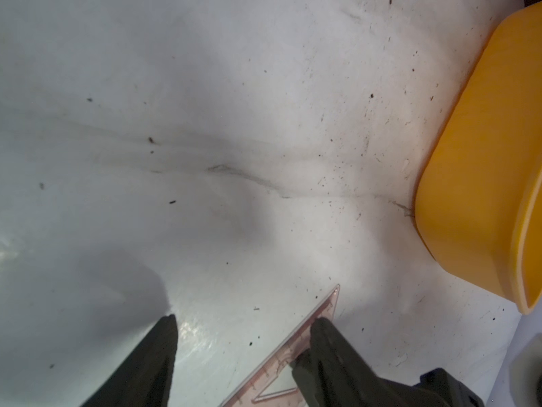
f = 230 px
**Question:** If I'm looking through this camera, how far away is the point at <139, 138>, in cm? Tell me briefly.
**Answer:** The point at <139, 138> is at a depth of 8.2 cm.

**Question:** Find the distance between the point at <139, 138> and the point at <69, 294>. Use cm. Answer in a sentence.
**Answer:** The direct distance between the point at <139, 138> and the point at <69, 294> works out to 6.1 cm.

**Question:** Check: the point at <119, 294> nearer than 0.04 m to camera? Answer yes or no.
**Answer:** no

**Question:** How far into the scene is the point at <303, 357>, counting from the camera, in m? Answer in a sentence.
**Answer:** From the lens, the point at <303, 357> is about 0.158 m away.

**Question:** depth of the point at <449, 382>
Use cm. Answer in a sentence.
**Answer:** Along the camera's viewing axis, the point at <449, 382> is 15.7 cm out.

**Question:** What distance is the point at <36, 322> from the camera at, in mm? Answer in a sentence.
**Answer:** The distance from the camera to the point at <36, 322> is 73 mm.

